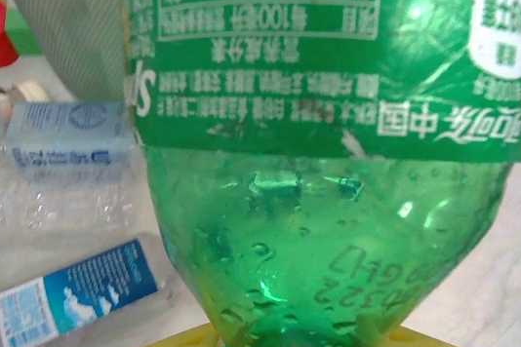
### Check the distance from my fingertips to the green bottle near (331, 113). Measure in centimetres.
The gap is 6.3 cm.

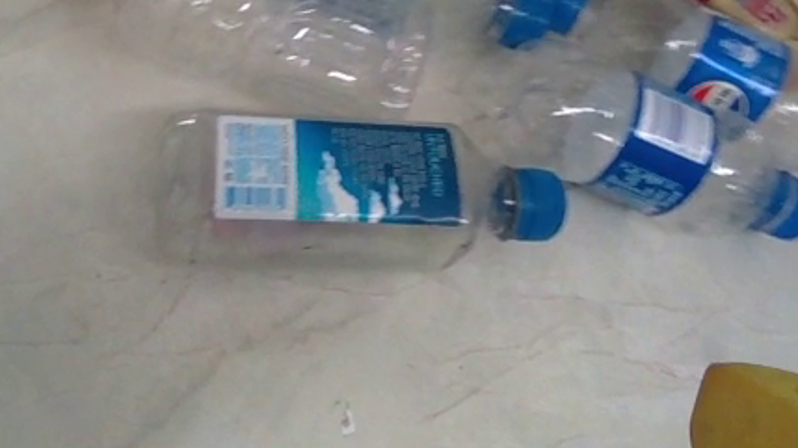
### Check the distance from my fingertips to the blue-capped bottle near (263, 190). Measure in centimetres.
The gap is 16.5 cm.

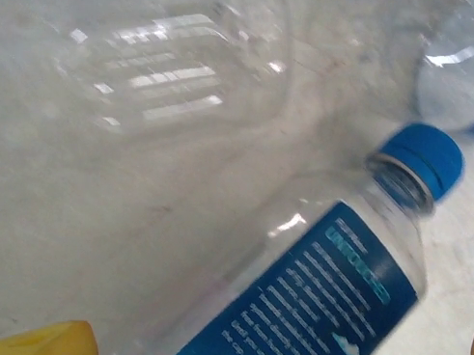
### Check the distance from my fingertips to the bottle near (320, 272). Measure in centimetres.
The gap is 1.9 cm.

